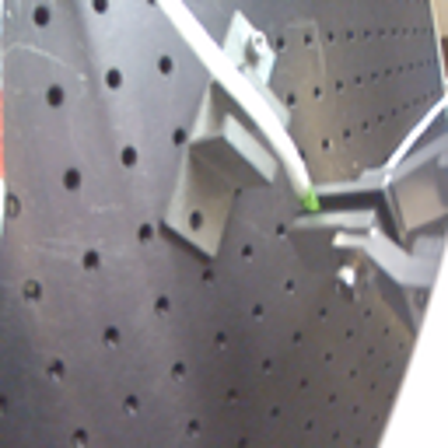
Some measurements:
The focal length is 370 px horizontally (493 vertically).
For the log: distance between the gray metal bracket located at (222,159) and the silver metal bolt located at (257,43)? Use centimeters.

5.7 cm.

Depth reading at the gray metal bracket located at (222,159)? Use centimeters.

15.4 cm.

